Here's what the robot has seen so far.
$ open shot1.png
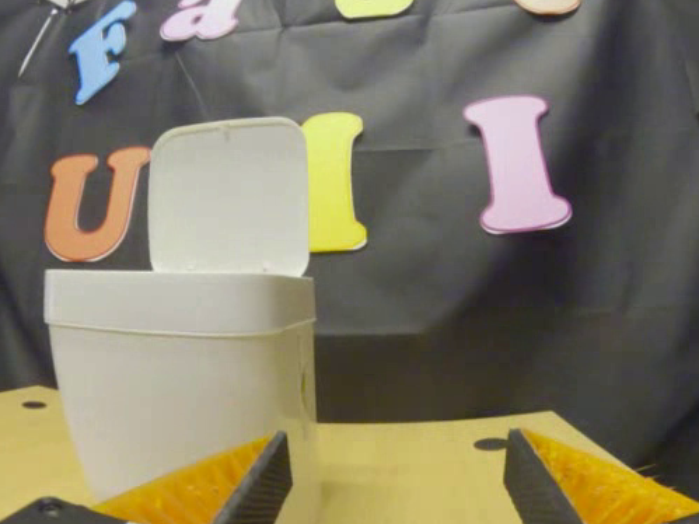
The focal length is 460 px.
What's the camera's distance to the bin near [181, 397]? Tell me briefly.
283 millimetres.
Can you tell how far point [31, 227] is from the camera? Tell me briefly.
Point [31, 227] sits about 953 millimetres away.
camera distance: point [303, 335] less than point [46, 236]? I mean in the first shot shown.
Yes.
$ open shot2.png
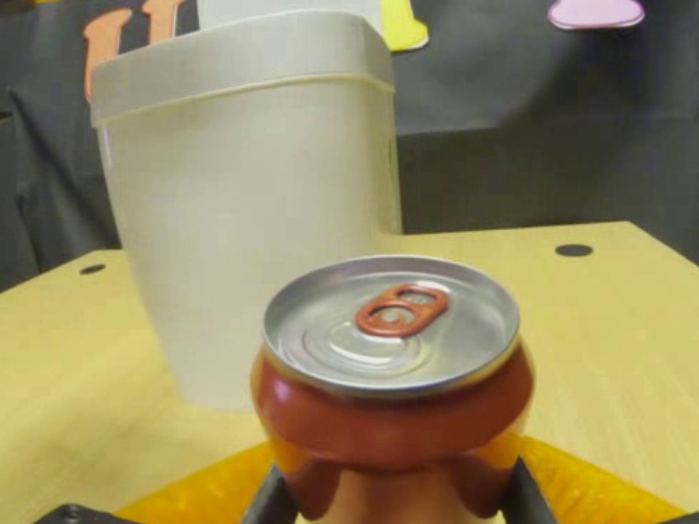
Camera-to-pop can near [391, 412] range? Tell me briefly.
It's roughly 75 millimetres from the lens.
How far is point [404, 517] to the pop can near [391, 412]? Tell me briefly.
My estimate is 39 millimetres.
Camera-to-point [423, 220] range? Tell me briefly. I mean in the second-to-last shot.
The camera is 796 millimetres from point [423, 220].
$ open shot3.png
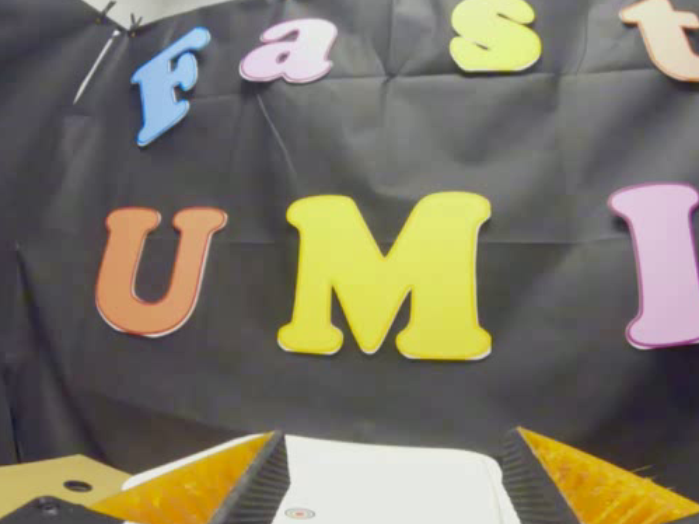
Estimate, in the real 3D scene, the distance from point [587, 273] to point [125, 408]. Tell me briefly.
That's roughly 912 millimetres.
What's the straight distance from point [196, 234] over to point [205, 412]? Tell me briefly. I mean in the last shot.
Approximately 387 millimetres.
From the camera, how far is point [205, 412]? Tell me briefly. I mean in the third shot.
Roughly 752 millimetres from the viewpoint.
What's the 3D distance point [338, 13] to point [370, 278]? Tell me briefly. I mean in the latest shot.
My estimate is 737 millimetres.
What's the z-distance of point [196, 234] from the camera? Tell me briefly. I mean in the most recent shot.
Estimated at 856 millimetres.
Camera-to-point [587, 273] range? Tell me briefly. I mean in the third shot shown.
Somewhere near 622 millimetres.
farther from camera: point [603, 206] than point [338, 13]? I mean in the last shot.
No.
